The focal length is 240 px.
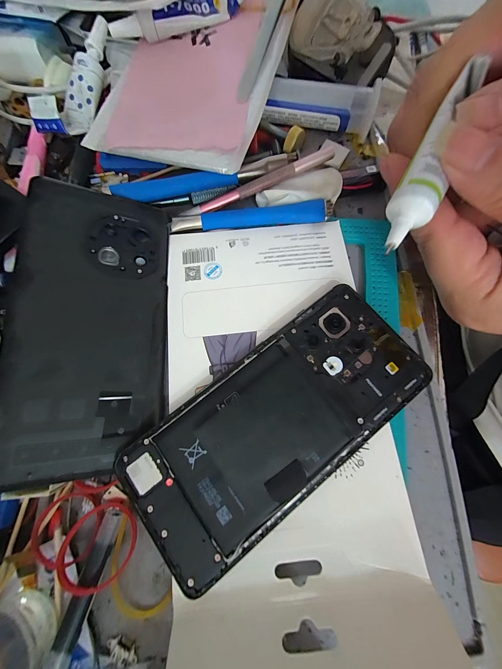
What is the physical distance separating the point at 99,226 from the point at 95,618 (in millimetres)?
203

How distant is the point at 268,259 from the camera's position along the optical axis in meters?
0.156

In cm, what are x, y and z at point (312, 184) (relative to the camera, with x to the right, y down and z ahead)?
(4.3, -10.4, 16.5)

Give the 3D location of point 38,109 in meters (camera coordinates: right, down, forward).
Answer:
(-0.144, -0.152, 0.161)

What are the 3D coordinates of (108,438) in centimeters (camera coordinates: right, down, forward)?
(-7.5, 5.5, 12.6)

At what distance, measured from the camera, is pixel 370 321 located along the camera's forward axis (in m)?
0.137

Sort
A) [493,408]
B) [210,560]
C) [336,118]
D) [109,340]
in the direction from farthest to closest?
[493,408], [336,118], [109,340], [210,560]

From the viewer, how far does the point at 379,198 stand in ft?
0.575

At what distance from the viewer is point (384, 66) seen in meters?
0.180

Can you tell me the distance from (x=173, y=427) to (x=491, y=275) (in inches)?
6.64

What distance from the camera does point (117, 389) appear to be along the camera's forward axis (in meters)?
0.131

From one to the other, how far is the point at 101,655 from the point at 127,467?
8.1 cm

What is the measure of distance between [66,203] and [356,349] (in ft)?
0.600

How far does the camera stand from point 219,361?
0.140m

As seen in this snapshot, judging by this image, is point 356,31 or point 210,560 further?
point 356,31

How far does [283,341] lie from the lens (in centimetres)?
13.4

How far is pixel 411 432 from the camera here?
133 millimetres

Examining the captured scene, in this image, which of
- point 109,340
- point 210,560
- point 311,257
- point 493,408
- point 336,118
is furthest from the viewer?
point 493,408

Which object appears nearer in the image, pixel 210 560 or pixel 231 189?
pixel 210 560

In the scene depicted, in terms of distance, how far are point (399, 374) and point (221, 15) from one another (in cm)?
28.3

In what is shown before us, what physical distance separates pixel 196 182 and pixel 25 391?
6.09 inches

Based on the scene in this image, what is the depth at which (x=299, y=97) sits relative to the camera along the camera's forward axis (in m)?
0.183

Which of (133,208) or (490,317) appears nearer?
(490,317)
